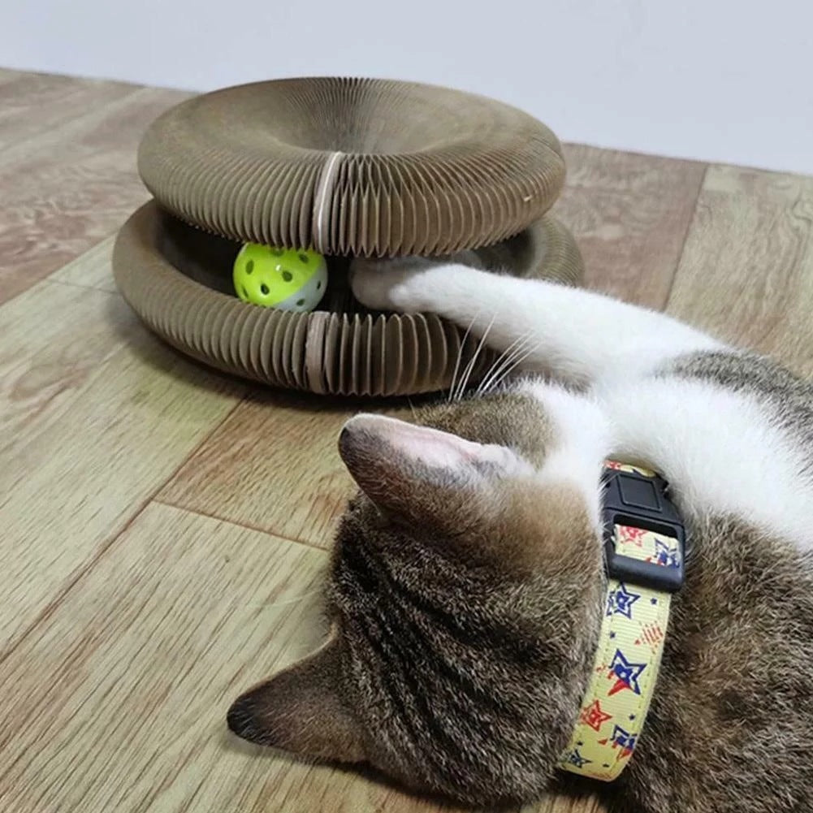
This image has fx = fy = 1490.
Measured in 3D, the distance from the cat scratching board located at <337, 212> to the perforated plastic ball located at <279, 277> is five centimetres.
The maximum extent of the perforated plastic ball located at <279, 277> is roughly four centimetres.
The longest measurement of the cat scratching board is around twenty-one centimetres.
